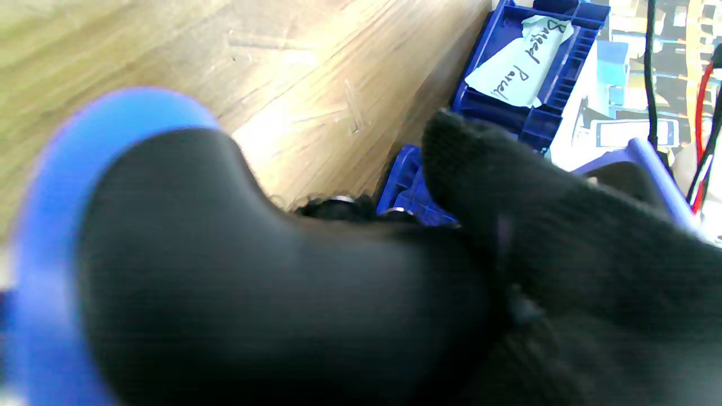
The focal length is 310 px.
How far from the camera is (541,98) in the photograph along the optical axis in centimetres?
37.8

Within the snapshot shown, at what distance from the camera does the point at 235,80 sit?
0.464 ft

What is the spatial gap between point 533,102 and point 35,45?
428 millimetres

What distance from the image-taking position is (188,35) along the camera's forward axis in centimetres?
11.7

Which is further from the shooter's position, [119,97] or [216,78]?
[216,78]

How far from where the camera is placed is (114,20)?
0.096m

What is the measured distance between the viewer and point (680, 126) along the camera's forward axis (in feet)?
1.999

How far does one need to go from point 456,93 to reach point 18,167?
16.48 inches

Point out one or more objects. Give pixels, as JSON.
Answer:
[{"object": "scanner", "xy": [226, 271]}]

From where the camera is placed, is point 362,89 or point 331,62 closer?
point 331,62

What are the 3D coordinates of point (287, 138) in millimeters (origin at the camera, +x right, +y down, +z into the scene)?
(-47, -37, 186)

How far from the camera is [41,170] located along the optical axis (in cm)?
9.6

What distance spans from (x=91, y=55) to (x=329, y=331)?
111 mm

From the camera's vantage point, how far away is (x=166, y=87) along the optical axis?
0.384 feet

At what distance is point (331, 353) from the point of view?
0.062 metres

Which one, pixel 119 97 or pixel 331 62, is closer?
pixel 119 97

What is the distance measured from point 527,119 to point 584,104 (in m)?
0.461

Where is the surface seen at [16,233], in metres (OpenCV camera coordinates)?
(-0.111, 0.011, 0.096)
